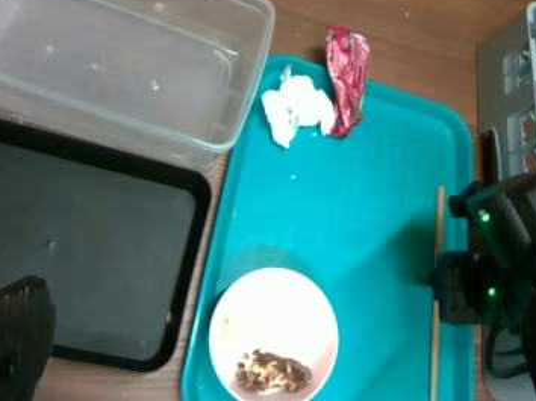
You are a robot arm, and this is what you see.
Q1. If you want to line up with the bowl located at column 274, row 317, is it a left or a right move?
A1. Left

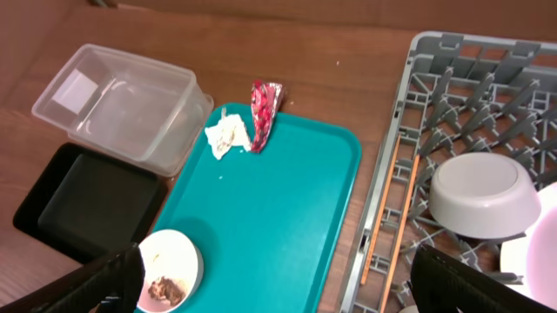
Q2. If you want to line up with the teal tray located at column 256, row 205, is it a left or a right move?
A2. Left

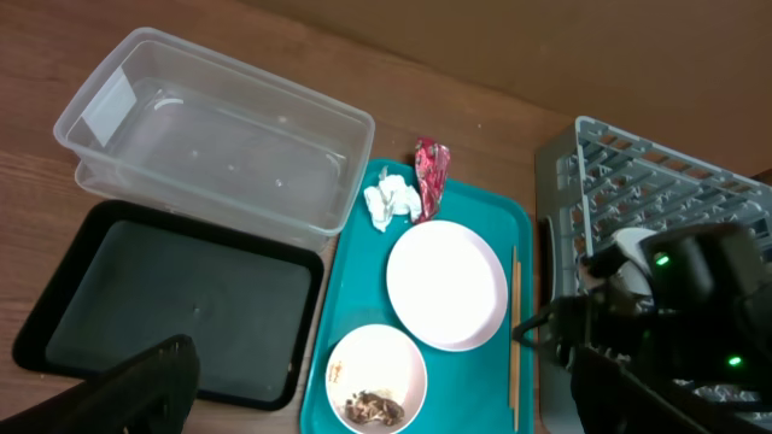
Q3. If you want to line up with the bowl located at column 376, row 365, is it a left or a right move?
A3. Left

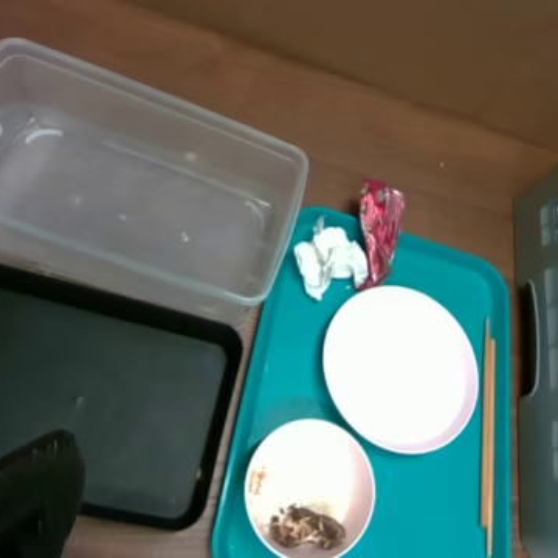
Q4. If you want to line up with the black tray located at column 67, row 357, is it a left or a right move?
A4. Left

